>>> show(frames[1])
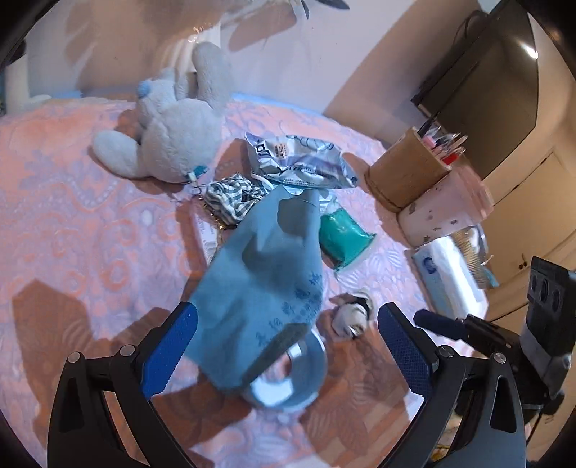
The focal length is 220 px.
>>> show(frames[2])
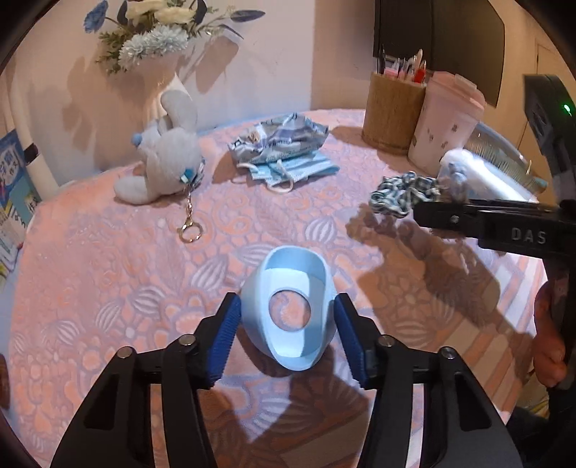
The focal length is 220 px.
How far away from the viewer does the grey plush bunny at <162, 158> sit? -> 0.179 meters
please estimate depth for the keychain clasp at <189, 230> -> 0.186 meters
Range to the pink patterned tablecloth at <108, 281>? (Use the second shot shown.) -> 0.146 meters
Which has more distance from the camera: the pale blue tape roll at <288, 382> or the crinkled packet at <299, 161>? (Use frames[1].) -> the crinkled packet
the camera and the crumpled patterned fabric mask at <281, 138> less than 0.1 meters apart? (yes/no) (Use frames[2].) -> no
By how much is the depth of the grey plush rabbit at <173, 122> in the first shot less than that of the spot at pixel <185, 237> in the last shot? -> 0.051 meters
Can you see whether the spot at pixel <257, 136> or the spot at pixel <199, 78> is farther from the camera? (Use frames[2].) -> the spot at pixel <199, 78>
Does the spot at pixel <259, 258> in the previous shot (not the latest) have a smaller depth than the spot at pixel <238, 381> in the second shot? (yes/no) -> no
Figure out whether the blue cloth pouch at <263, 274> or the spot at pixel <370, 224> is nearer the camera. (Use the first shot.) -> the blue cloth pouch at <263, 274>
